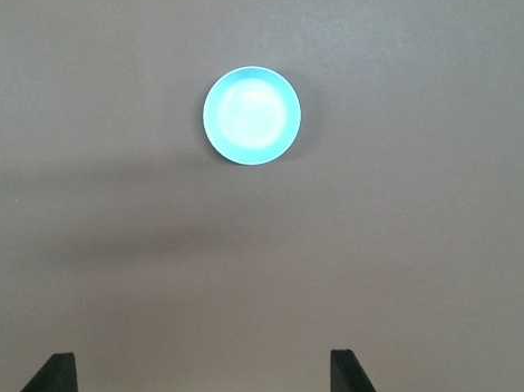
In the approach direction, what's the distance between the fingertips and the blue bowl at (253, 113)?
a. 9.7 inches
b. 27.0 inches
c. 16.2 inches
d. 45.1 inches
c. 16.2 inches
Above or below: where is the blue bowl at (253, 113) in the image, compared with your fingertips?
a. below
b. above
b. above
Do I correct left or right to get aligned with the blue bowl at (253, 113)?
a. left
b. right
b. right
